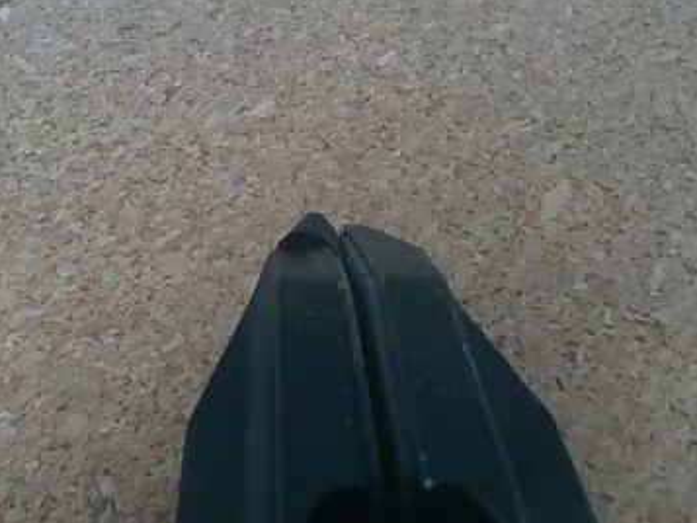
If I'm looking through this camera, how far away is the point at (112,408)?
0.095 m.
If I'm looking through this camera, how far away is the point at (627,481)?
0.093 m.
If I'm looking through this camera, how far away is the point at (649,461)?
0.095 m.
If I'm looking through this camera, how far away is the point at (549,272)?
0.110 m.
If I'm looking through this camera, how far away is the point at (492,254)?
0.111 m.
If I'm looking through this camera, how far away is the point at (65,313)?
0.103 m.
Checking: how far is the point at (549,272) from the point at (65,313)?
0.067 m.
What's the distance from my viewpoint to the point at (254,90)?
0.130 m.
